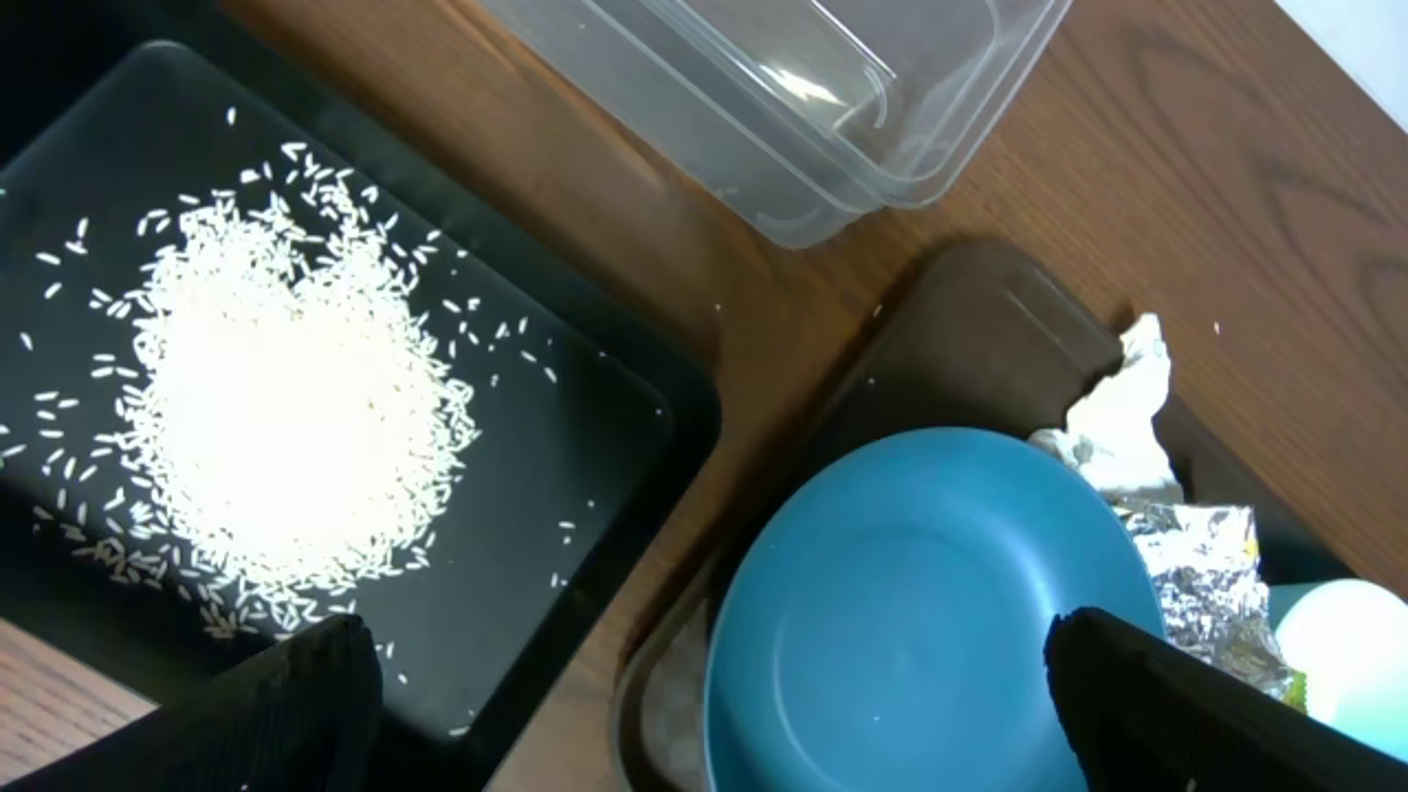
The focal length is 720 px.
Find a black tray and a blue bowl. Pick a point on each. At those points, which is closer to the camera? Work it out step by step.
Black tray: pixel (119, 139), depth ≈ 25.6 cm
Blue bowl: pixel (947, 540), depth ≈ 32.3 cm
Compare the depths: 25.6 < 32.3
Answer: black tray
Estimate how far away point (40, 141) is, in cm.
25.0
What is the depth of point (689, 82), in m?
0.25
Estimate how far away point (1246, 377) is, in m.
0.39
